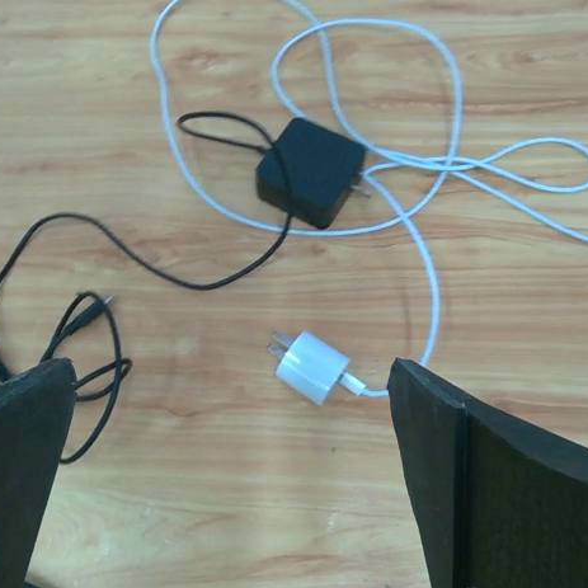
**Is the gripper's left side, from the camera's view, the side facing the white charger plug located at (310, 366)? Format: JSON**
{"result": "no"}

**If you read the image row by row starting at the top edge, which of the black adapter located at (310, 170) or the white charger plug located at (310, 366) comes up first? Format: JSON**
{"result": "the black adapter"}

